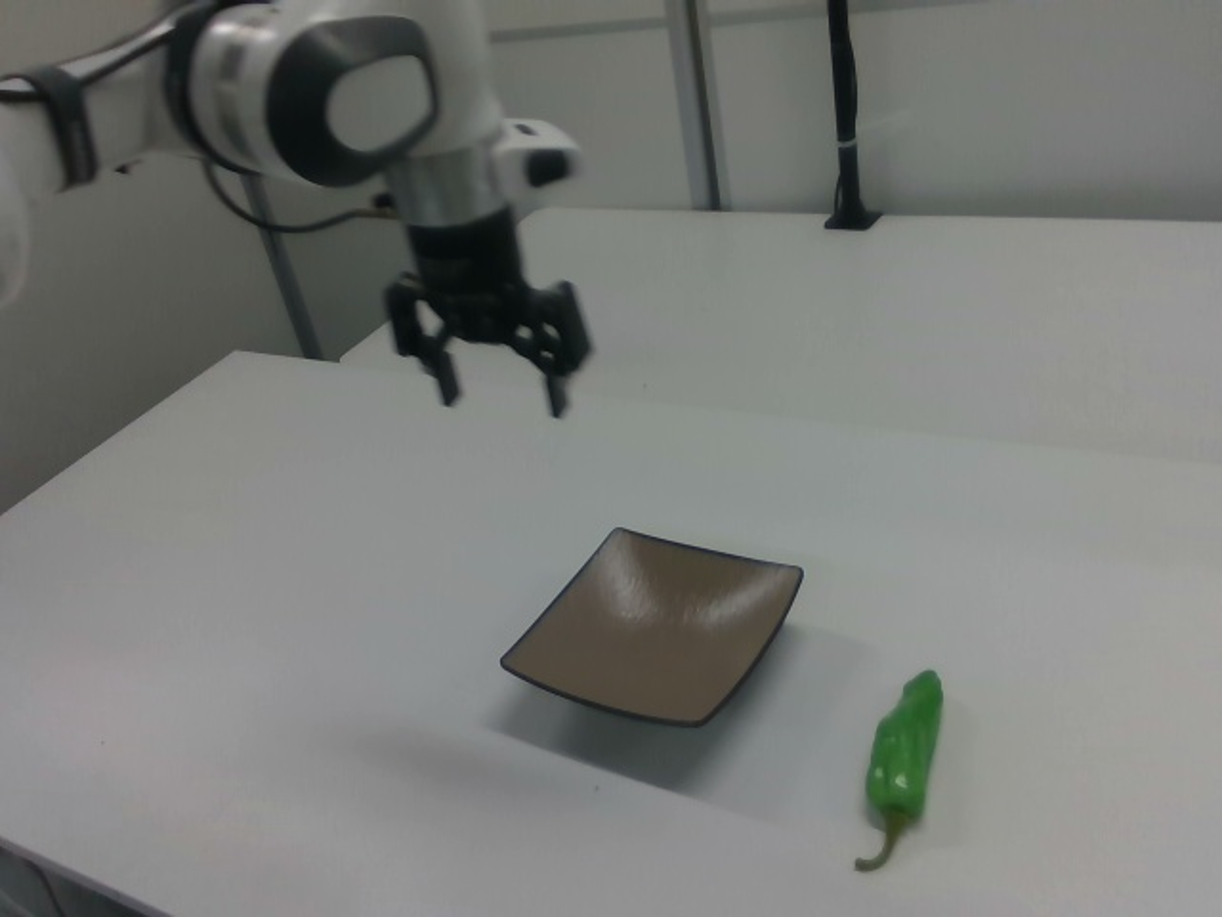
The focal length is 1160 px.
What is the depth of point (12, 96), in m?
0.612
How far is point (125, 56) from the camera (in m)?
0.670
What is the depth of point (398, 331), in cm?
85.6
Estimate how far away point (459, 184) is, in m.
0.729
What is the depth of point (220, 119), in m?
0.651
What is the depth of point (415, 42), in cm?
65.7
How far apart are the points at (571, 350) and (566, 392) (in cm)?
4.5
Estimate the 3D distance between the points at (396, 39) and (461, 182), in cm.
10.5
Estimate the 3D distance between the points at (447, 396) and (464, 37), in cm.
28.3
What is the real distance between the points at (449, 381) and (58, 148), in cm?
32.6
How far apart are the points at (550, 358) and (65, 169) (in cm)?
32.9
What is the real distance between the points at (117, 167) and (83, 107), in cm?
4.0
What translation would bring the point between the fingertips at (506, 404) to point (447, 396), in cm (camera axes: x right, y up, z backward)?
-4.5, 0.6, -0.4
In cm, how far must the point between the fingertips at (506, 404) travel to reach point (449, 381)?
4.8
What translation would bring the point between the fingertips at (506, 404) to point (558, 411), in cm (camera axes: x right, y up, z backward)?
4.0, -0.7, 2.9
